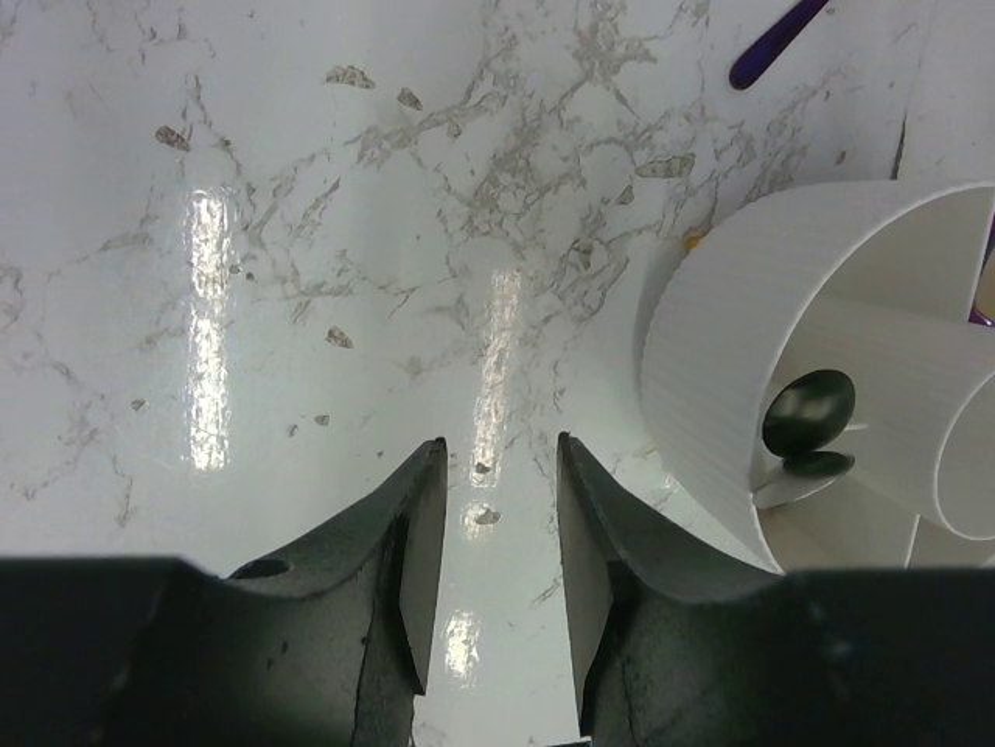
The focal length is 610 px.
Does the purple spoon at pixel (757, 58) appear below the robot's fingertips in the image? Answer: No.
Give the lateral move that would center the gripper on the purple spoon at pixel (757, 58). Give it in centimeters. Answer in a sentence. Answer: That's 10.3 centimetres to the right.
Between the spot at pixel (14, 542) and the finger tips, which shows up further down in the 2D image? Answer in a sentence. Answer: In the 2D image, the spot at pixel (14, 542) appears further down.
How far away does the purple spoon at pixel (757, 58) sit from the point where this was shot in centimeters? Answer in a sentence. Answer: It's roughly 24.2 centimetres from the lens.
